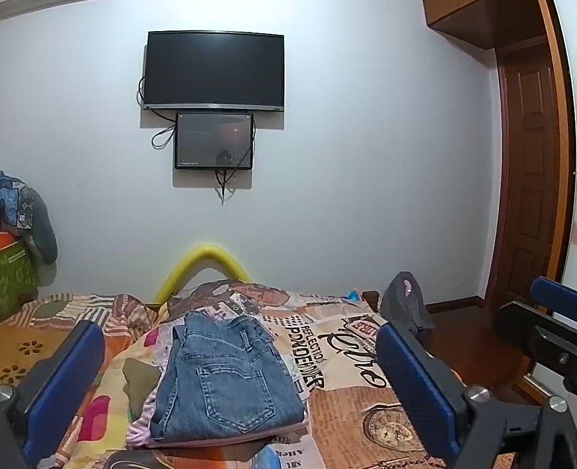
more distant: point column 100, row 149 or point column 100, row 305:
Point column 100, row 149
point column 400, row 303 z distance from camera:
1.90 m
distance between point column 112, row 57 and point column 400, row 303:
2.18 m
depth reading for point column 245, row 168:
1.66 m
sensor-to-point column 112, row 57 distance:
1.40 m
